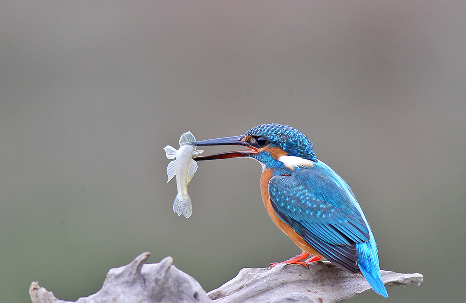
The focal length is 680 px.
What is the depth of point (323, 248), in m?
0.382
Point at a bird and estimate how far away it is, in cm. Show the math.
Position in the image: (307, 200)
Edges: (247, 131), (387, 296)
Size in the image = √((387 − 247)² + (296 − 131)²) = 216 px
Actual size ≈ 12.8 cm
Depth = focal length × actual size ÷ size in the image = 680 × 12.8 ÷ 216 = 40.3 cm
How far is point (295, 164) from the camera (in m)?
0.415
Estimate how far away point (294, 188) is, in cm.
40.2
